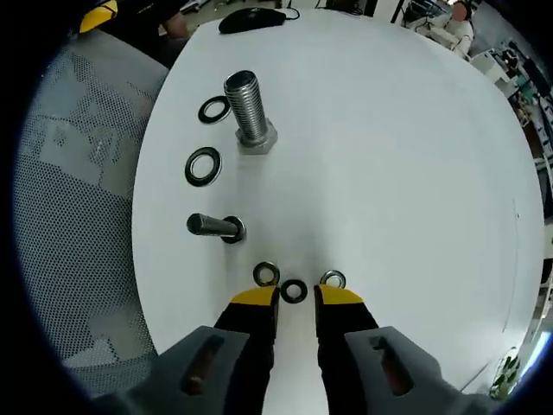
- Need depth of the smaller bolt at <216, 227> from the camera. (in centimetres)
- 8.5 centimetres
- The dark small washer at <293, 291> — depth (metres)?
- 0.121 metres
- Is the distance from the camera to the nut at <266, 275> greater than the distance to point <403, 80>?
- no
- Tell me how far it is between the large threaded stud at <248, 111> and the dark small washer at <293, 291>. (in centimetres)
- 12.3 centimetres
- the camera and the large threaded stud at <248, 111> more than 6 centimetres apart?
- yes
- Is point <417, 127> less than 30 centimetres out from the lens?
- yes
